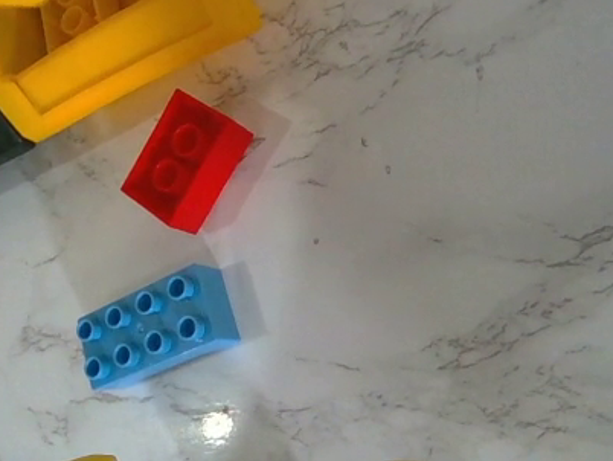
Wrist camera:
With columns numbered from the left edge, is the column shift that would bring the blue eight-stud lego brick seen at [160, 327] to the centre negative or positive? positive
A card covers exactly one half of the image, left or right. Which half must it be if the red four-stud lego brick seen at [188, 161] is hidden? left
